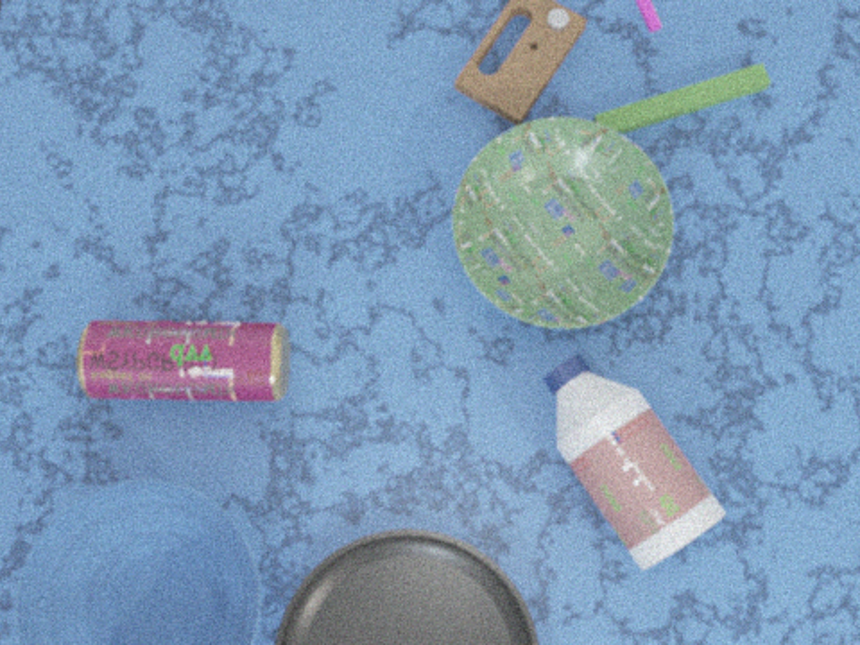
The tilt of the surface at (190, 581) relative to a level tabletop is 0 degrees.
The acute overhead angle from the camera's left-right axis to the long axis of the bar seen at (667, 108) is 18 degrees.
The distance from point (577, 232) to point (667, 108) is 11.2 cm.
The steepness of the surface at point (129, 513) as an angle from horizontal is 53 degrees.
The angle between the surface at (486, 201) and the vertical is 47 degrees.
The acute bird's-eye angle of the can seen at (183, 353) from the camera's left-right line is 1 degree.
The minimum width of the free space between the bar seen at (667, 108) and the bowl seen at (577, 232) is 1.9 cm.
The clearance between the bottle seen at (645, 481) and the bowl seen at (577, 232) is 1.7 cm.
